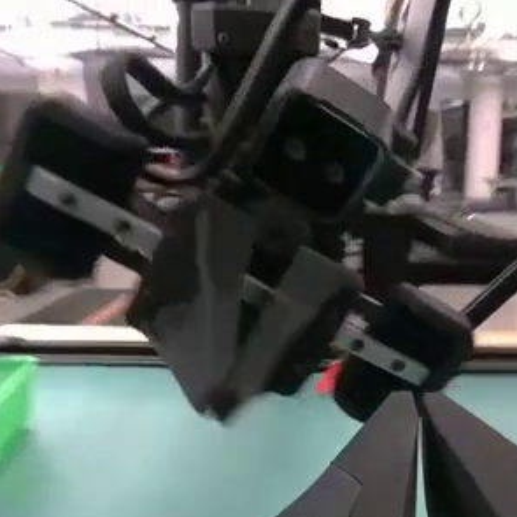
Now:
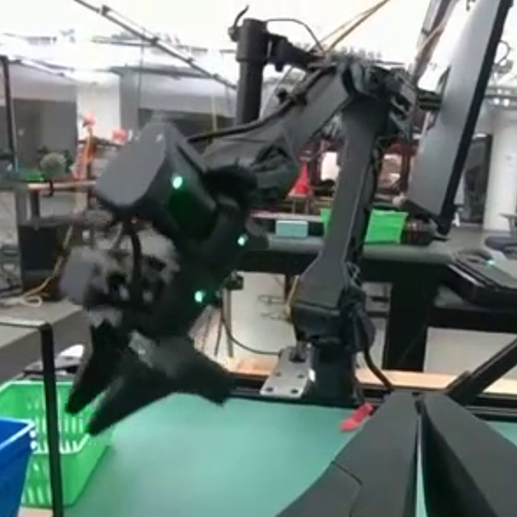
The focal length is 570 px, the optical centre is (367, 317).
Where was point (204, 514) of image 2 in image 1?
[126, 500]
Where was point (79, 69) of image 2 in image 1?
[40, 56]
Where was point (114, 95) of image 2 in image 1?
[78, 82]
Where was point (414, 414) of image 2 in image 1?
on the gripper
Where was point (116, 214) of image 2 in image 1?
moved
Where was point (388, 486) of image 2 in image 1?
on the gripper
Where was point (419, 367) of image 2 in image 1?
hidden
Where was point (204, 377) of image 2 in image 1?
moved
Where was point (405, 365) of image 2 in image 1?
hidden
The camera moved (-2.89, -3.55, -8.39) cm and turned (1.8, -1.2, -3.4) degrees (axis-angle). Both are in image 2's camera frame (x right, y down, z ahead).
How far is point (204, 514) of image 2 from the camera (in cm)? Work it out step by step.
Match in image 1: (126, 500)
Lens distortion: small
Corrected for the turn = (126, 500) rotated by (-1.8, 1.2, 3.4) degrees = (127, 504)
Shift in x = 127 - 204 = -77 px
Pixels from centre = 127 - 367 = -240 px
Depth = (focal length * move right - pixels from centre * move ahead) / shift = (570 * (-2.89) - (-240) * (-8.39)) / (-77) = (-1647.3 - 2013.6) / (-77) = -3660.9 / (-77) = 47.5 cm
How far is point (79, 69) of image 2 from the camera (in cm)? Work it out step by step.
Match in image 1: (40, 56)
Lens distortion: too large to triangulate
Depth by eye ~ 437.6 cm
